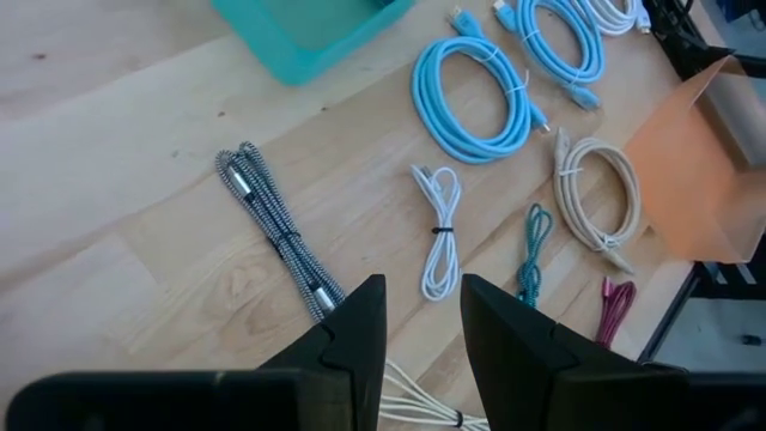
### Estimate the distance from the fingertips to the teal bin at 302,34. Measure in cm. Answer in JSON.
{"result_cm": 31.3}

